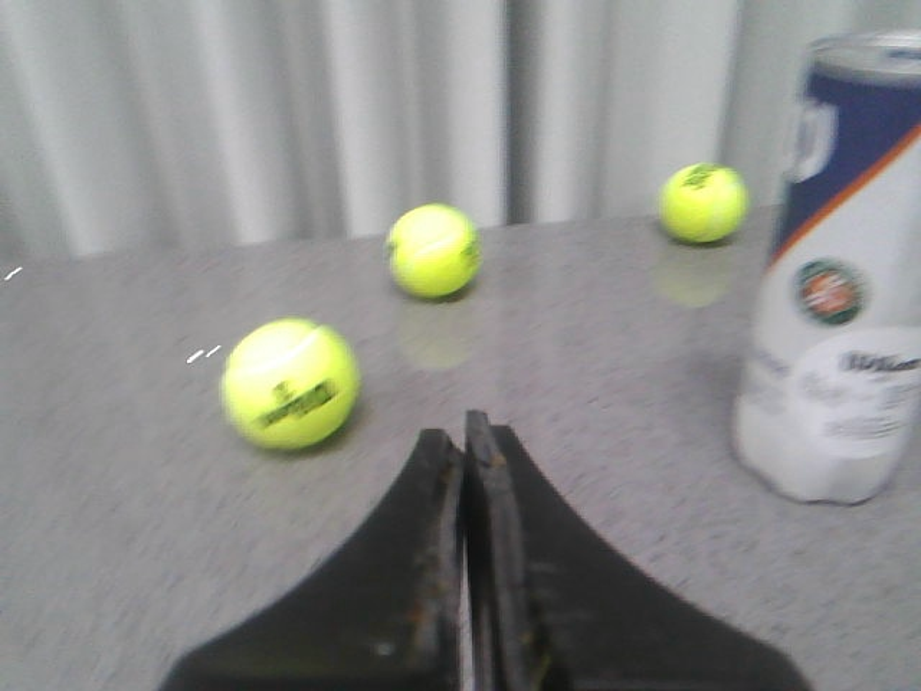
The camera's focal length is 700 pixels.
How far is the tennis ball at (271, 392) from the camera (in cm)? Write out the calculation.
Actual size ≈ 7.2 cm
Endpoints: (226, 415), (351, 353)
Size in the image = √((351 − 226)² + (415 − 353)²) = 140 px
Distance = focal length × actual size / size in the image = 700 × 7.2 / 140 = 36.0 cm
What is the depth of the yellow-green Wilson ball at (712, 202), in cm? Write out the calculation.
Actual size ≈ 6.9 cm
Endpoints: (661, 202), (747, 202)
Size in the image = 747 − 661 = 86 px
Distance = focal length × actual size / size in the image = 700 × 6.9 / 86 = 56.2 cm
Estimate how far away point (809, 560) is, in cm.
31.5
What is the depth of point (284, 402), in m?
0.354
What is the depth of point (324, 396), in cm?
36.0
